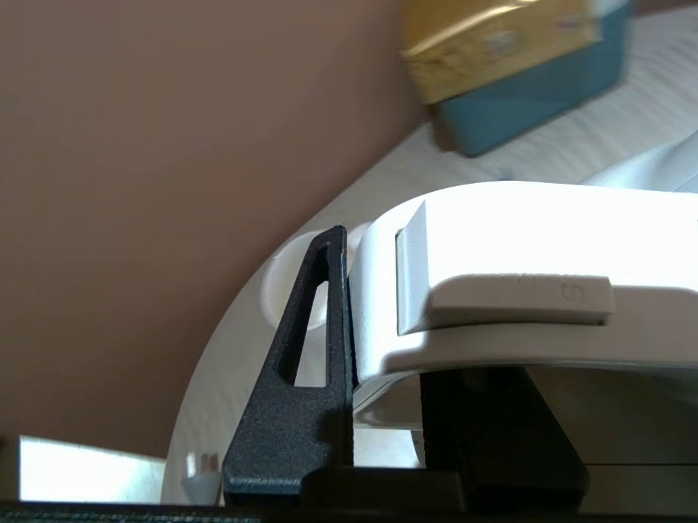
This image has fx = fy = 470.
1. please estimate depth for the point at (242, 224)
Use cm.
56.6 cm.
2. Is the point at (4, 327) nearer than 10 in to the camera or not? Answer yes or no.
No.
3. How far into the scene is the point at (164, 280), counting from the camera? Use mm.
563 mm.
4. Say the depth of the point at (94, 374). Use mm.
605 mm.
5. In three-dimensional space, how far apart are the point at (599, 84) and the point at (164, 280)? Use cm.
51.3 cm.
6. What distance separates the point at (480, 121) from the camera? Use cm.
48.1 cm.
